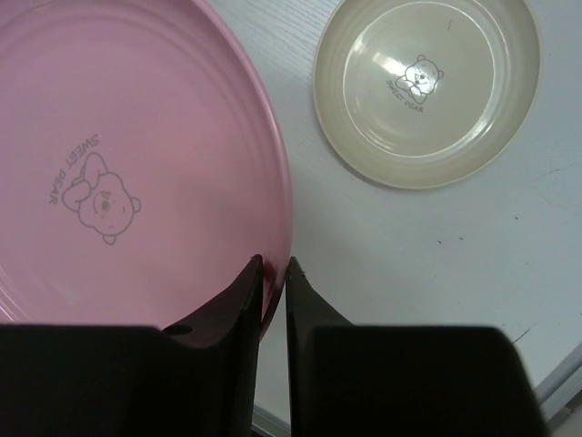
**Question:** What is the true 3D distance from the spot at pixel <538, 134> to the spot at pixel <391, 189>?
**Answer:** 0.147 m

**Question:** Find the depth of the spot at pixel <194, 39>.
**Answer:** 0.136 m

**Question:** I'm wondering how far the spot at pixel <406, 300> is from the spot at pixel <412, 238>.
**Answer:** 0.073 m

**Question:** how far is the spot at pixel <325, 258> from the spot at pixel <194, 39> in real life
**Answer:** 0.293 m

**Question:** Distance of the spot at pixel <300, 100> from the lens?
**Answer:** 0.360 m

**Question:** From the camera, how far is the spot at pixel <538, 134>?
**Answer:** 0.339 m

